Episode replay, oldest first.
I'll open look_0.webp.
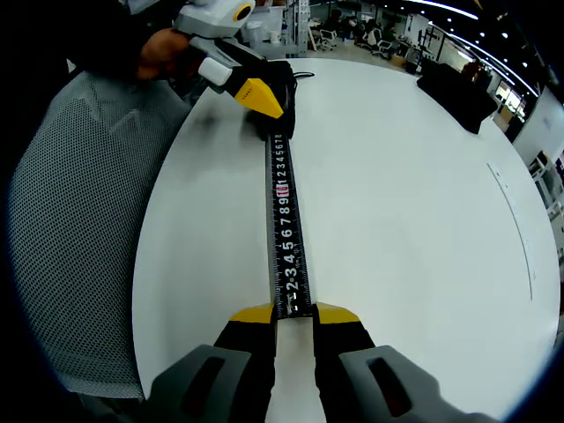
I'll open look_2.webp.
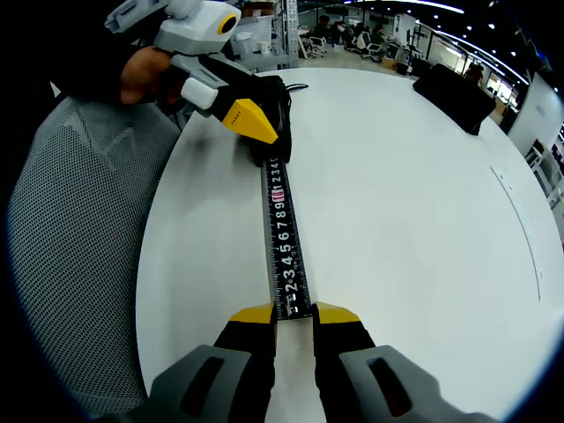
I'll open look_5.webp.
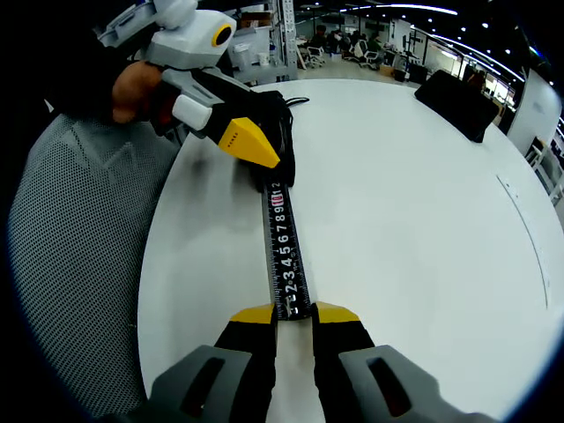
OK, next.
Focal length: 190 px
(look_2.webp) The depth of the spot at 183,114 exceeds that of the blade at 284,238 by 87.7cm.
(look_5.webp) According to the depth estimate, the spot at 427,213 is 15.9cm from the camera.
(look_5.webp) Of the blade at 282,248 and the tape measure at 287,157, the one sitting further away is the tape measure.
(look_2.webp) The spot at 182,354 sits 10.3cm from the camera.
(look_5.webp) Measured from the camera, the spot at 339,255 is 14.6cm away.
